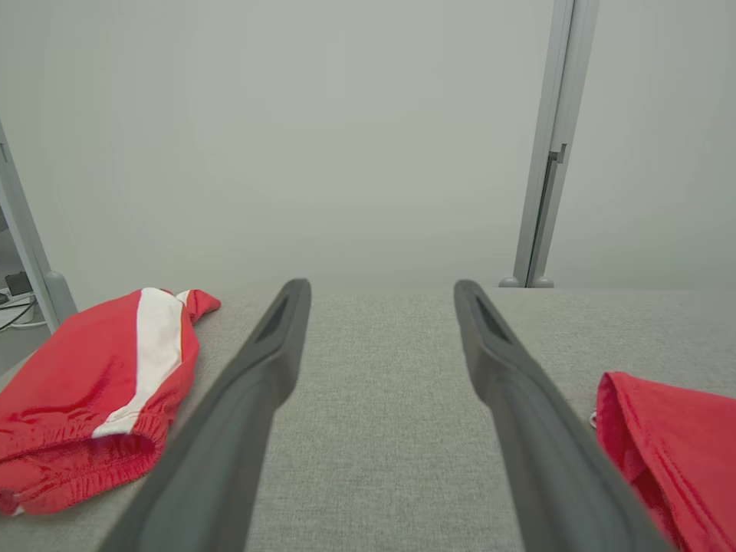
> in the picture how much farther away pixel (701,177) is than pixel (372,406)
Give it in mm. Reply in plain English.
Depth difference is 350 mm.
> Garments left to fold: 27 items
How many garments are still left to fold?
27 items
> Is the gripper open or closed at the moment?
The gripper is open, with a wide gap between its two fingers.
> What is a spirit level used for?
A spirit level is used to check whether a surface is perfectly horizontal or vertical.
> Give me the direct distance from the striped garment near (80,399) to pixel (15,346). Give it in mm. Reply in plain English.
roughly 1067 mm
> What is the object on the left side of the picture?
It is a red garment with a white stripe and a gathered elastic edge.
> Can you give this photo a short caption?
Gripper above a grey surface with red clothing on both sides
